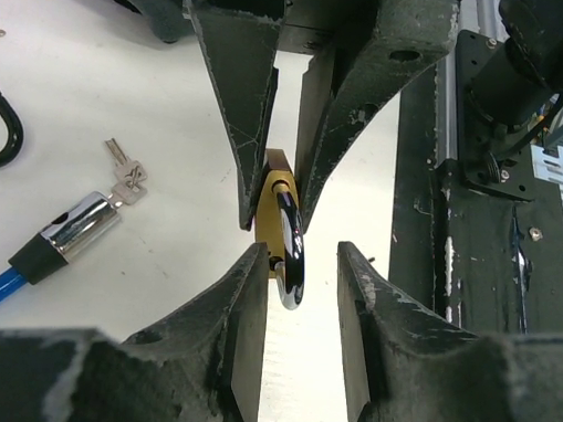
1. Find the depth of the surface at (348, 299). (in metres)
Roughly 0.103 metres.
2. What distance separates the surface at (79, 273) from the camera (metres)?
Roughly 0.266 metres.
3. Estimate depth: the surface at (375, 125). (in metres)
Roughly 0.368 metres.
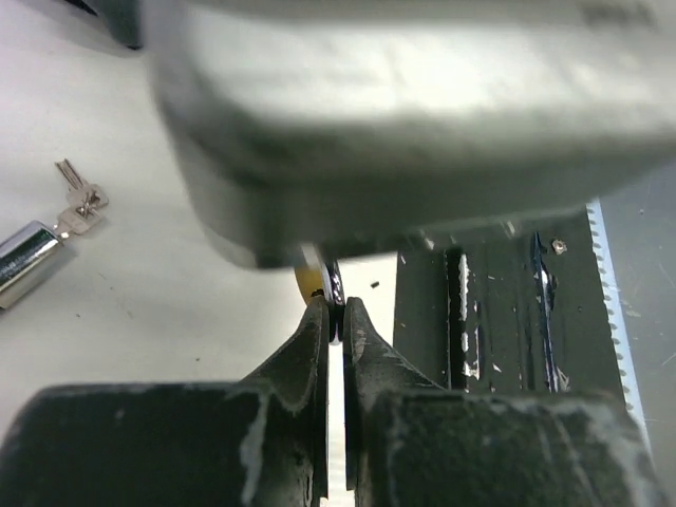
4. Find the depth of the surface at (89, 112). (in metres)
Roughly 0.264 metres.
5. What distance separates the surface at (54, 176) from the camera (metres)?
Roughly 0.240 metres.
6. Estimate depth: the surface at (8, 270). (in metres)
Roughly 0.193 metres.
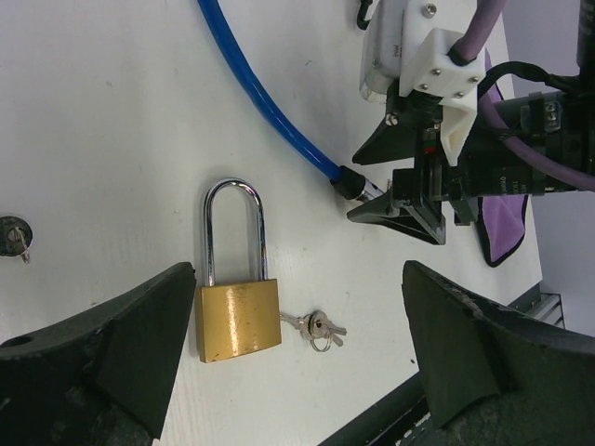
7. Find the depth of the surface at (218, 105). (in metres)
Roughly 0.249 metres.
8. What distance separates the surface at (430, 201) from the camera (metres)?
Roughly 0.200 metres.
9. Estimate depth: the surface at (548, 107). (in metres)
Roughly 0.179 metres.
